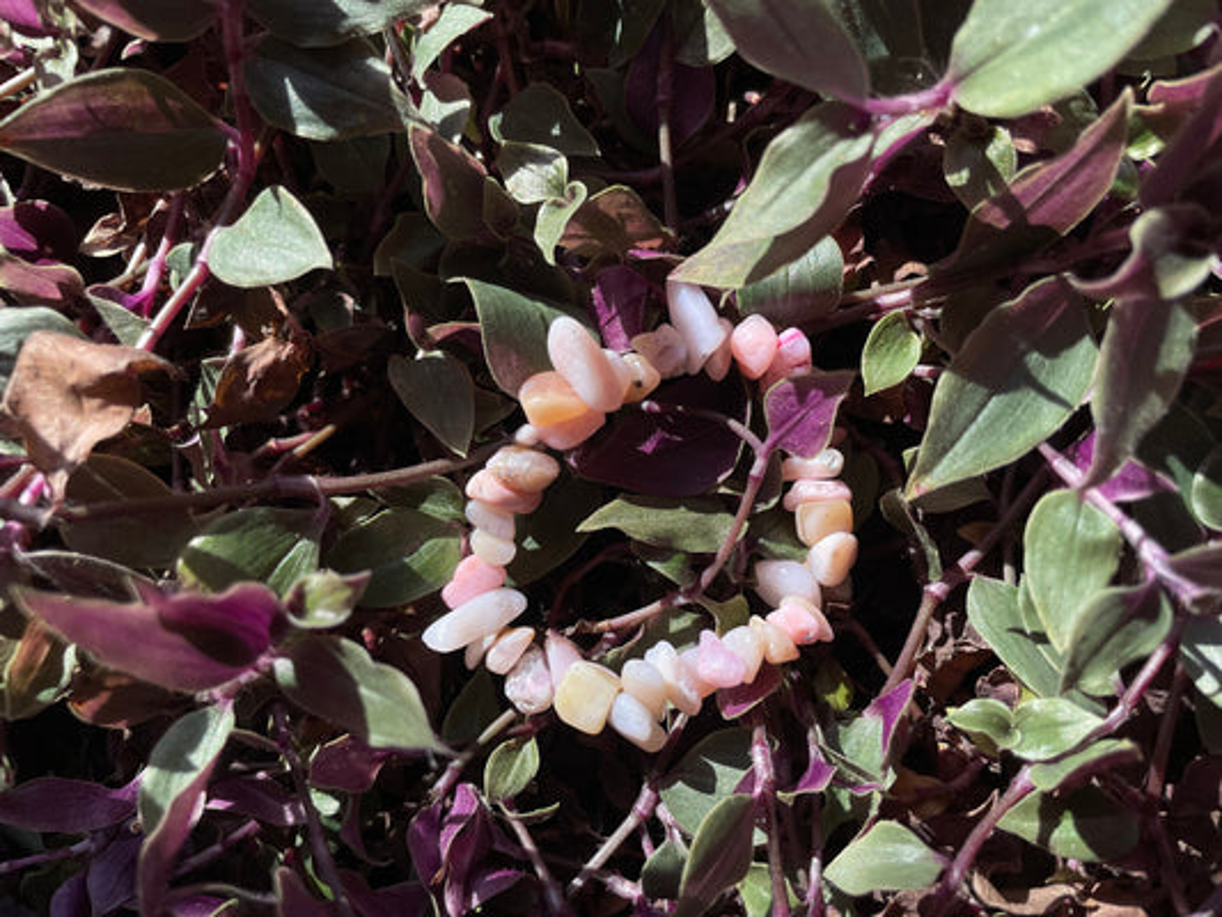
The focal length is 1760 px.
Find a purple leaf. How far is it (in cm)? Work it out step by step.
Position in the image: (168, 631)
Edge pixels: (26, 610), (269, 638)
Apparent span = √((269 - 26)² + (638 - 610)²) = 245 px
Real span ≈ 3.5 cm
Distance = focal length · real span / apparent span = 1760 · 3.5 / 245 = 25.1 cm
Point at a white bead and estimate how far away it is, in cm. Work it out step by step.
Position in the image: (473, 620)
Edge pixels: (425, 645), (523, 597)
Apparent span = √((523 - 425)² + (645 - 597)²) = 109 px
Real span ≈ 1.8 cm
Distance = focal length · real span / apparent span = 1760 · 1.8 / 109 = 29.1 cm
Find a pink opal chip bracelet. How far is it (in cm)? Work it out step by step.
Position in the image: (533, 473)
Edge pixels: (560, 716), (748, 317)
Apparent span = √((748 - 560)² + (716 - 317)²) = 441 px
Real span ≈ 7.3 cm
Distance = focal length · real span / apparent span = 1760 · 7.3 / 441 = 29.1 cm
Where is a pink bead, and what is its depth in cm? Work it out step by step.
Position in the image: (500, 494)
Edge pixels: (468, 482), (537, 507)
Apparent span = √((537 - 468)² + (507 - 482)²) = 73 px
Real span ≈ 1.2 cm
Distance = focal length · real span / apparent span = 1760 · 1.2 / 73 = 28.9 cm
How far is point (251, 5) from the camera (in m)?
0.29
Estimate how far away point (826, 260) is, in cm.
29.4
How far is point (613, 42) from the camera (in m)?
0.33
